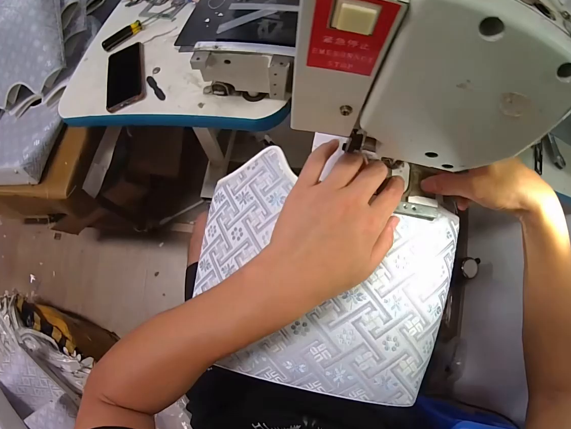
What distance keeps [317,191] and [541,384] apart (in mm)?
324

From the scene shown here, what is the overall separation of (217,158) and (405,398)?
938mm

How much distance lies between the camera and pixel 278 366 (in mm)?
303

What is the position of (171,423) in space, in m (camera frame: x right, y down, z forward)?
(-0.443, 0.720, 0.899)

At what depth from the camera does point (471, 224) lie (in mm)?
1068

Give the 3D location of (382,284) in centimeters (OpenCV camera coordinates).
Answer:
(9.8, 7.0, 30.2)

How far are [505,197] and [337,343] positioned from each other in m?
0.220

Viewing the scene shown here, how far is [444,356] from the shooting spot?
3.012ft

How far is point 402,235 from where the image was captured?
0.315 metres

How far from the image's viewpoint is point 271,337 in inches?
12.12

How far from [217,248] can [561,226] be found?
0.377 m

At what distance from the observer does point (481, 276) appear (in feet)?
3.058

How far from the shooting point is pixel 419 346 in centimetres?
28.5

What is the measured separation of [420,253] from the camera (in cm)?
31.3

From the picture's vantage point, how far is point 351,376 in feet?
0.935

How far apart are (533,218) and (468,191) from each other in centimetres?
7.2

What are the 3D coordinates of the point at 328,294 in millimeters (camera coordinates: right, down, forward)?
(35, 65, 250)
